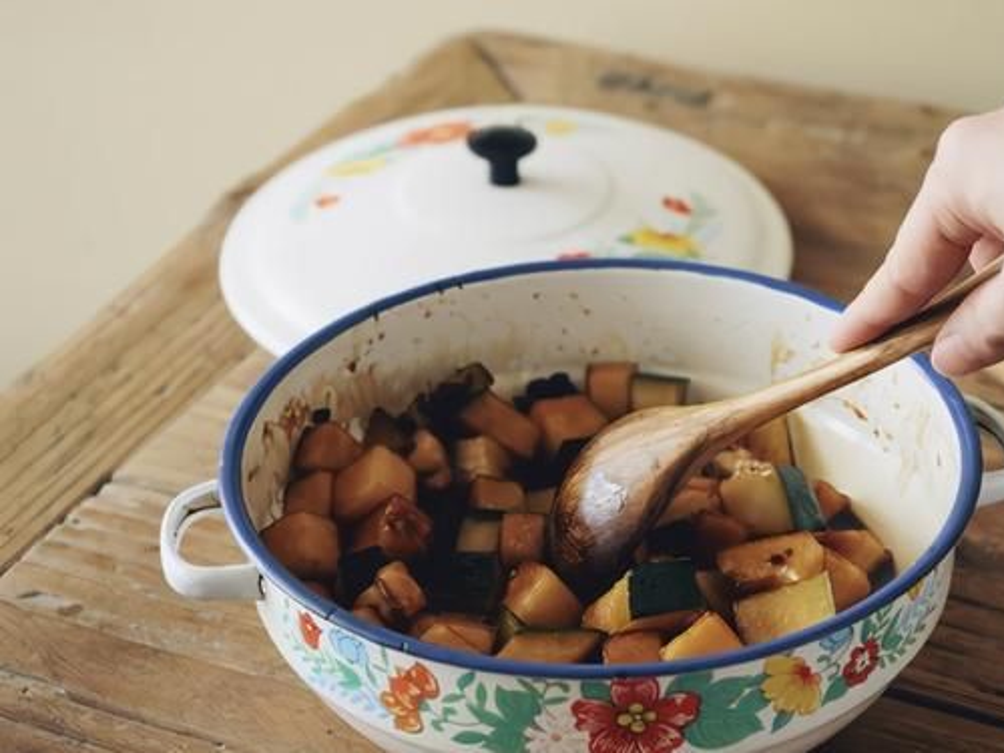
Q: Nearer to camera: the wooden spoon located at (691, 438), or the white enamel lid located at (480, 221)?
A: wooden spoon
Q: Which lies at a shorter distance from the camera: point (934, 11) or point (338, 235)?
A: point (338, 235)
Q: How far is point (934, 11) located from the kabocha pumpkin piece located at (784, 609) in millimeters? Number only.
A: 521
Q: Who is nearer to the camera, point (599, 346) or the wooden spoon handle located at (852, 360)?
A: wooden spoon handle located at (852, 360)
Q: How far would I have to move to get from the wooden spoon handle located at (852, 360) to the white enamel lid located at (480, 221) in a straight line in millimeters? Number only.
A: 235
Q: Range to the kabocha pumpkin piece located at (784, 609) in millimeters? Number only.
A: 662
